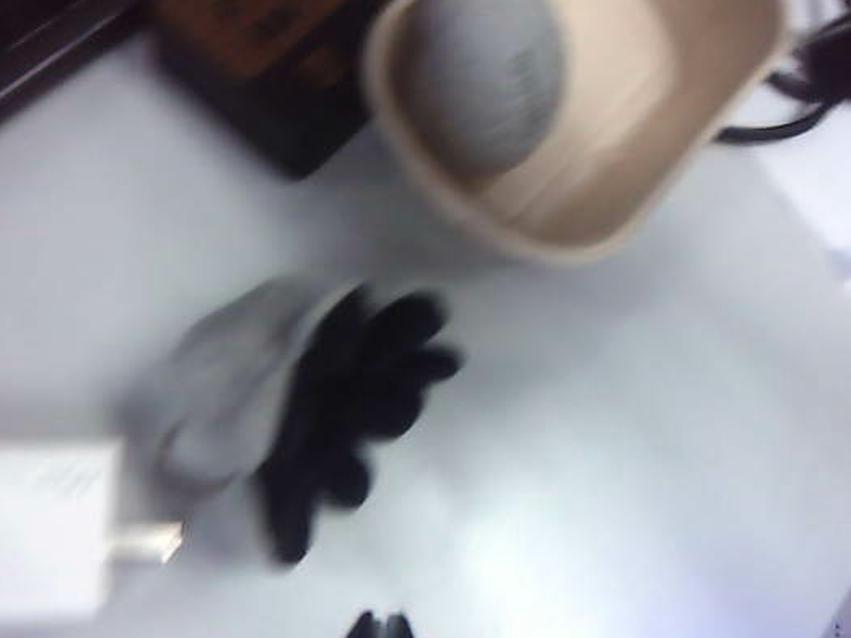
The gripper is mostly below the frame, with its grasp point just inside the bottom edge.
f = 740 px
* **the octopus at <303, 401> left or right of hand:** left
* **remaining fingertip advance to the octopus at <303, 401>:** 3.5 in
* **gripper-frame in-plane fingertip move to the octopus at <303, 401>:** left 1.2 in and down 1.1 in
